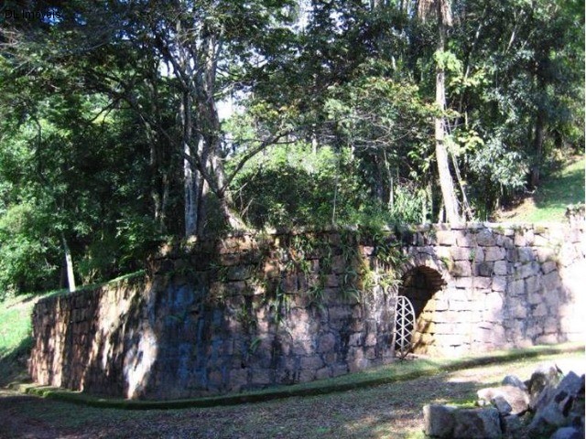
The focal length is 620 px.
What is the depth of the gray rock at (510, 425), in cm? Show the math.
Opposite edges: (501, 424), (522, 424)
Real size ≈ 17.1 cm
Apparent size = 522 - 501 = 21 px
Depth = focal length * real size / apparent size = 620 * 17.1 / 21 = 504.9 cm
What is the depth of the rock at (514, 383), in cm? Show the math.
Opposite edges: (501, 381), (527, 388)
Real size ≈ 25.5 cm
Apparent size = sqrt((527 - 501)^2 + (388 - 381)^2) = 27 px
Depth = focal length * real size / apparent size = 620 * 25.5 / 27 = 585.6 cm
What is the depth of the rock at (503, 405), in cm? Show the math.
Opposite edges: (494, 396), (510, 414)
Real size ≈ 20.2 cm
Apparent size = sqrt((510 - 494)^2 + (414 - 396)^2) = 24 px
Depth = focal length * real size / apparent size = 620 * 20.2 / 24 = 521.8 cm
